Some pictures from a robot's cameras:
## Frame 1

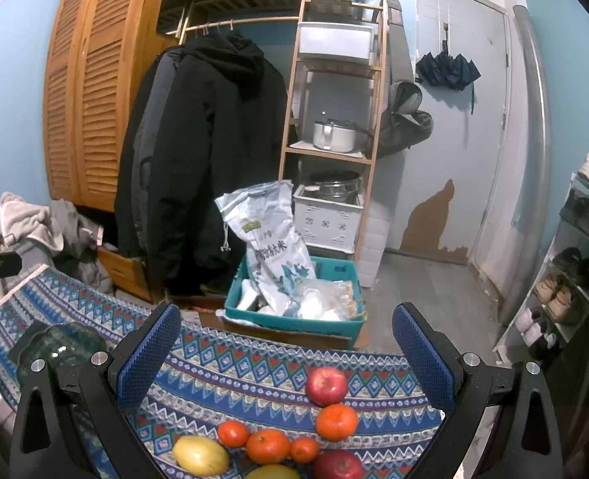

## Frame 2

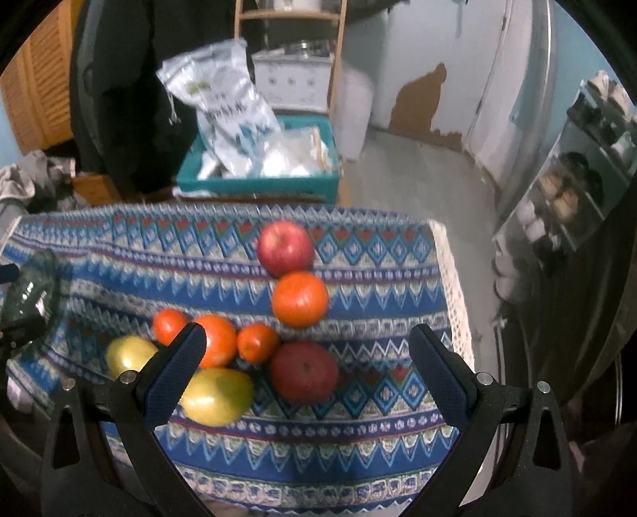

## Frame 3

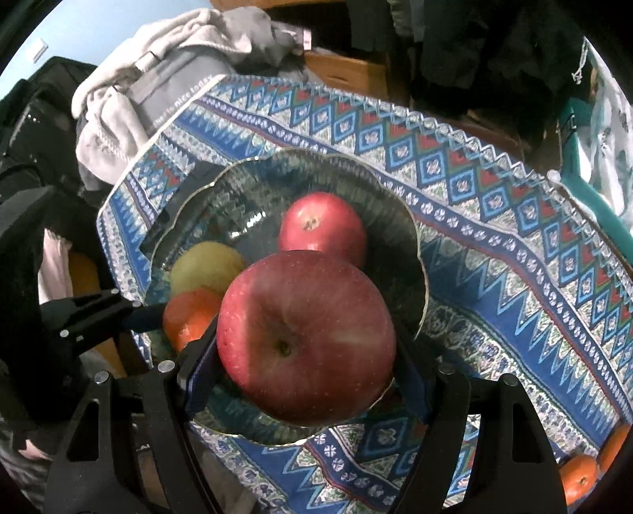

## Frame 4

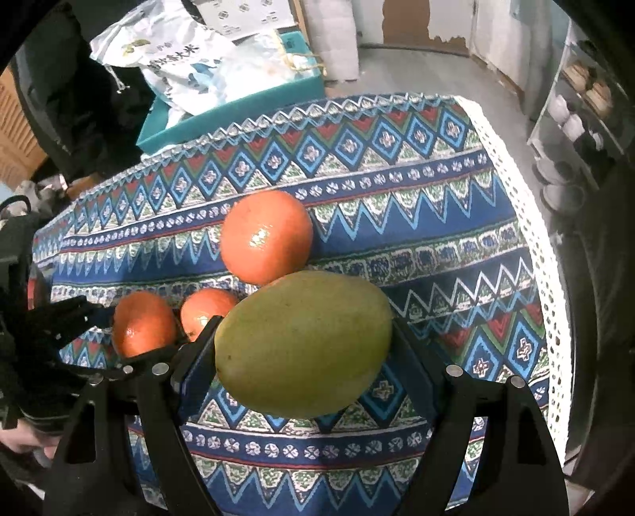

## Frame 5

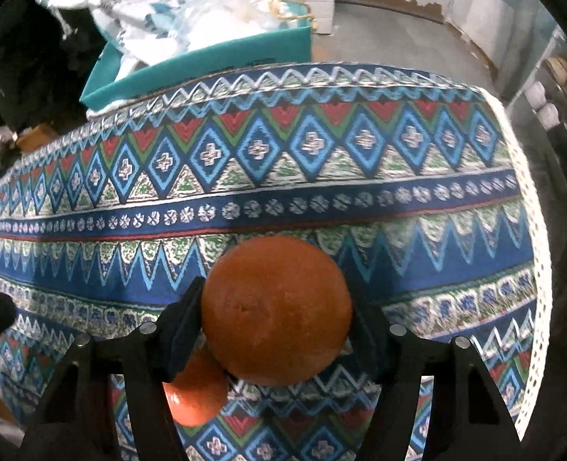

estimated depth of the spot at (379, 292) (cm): 13
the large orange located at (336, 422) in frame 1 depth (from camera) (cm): 31
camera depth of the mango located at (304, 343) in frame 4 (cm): 8
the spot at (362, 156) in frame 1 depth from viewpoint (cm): 80
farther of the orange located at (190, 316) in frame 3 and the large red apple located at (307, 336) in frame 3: orange
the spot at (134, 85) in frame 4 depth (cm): 33
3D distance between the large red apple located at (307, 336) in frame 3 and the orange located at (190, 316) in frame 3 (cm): 9
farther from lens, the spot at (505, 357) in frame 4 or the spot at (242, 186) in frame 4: spot at (242, 186) in frame 4
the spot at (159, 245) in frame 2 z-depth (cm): 34
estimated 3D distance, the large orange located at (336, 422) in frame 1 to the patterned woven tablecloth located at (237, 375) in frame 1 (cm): 20
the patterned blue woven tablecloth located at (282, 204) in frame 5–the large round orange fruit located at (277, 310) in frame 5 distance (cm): 9
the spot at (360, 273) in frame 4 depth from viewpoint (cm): 18
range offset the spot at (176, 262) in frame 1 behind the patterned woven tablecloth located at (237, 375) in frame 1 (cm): 30
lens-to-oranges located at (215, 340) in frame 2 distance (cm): 23
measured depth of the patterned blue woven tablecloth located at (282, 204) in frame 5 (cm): 15
